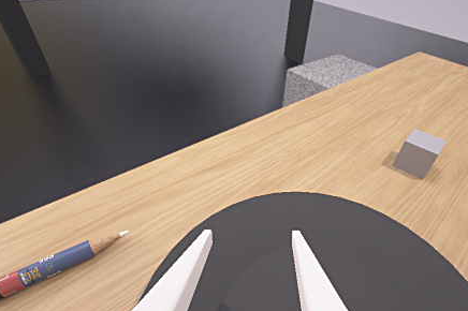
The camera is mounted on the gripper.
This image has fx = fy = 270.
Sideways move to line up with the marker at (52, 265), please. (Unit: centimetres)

left 15 cm

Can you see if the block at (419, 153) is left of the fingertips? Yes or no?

no

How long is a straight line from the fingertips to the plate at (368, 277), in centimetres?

12 cm

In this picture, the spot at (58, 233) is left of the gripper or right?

left

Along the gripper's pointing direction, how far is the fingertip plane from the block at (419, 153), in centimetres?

17 cm

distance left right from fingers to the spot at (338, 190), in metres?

right 0.09 m

